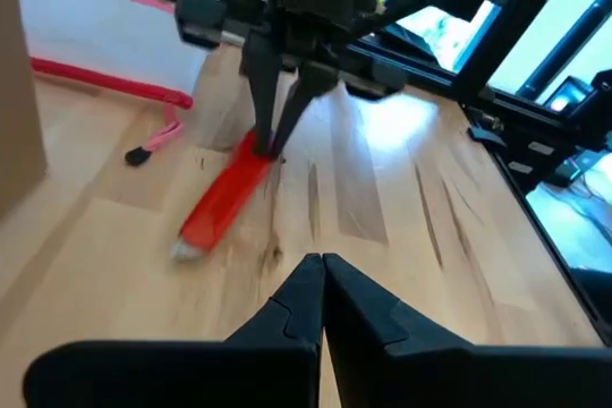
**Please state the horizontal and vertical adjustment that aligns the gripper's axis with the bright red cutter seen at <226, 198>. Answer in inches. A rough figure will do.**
Go 2 inches to the left and 1 inch down.

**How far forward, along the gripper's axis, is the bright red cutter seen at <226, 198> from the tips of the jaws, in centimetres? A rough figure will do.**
Approximately 15 centimetres.

